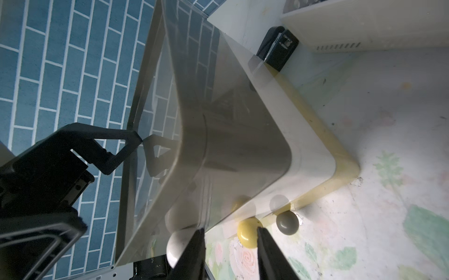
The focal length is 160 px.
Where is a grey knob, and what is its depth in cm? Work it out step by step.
Position in the image: (287, 223)
Endpoints: (278, 228), (297, 218)
Size in pixels = sqrt((297 - 278)**2 + (228 - 218)**2) = 21 px
Real size ~ 2.8 cm
Distance from the camera = focal length * real size / size in pixels = 160 * 2.8 / 21 = 21.3 cm
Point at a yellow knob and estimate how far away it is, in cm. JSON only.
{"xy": [248, 236], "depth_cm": 15.9}
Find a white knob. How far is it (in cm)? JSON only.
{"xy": [175, 243], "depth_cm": 11.4}
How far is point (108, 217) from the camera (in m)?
0.603
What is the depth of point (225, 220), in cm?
14.7
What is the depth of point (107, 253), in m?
0.628
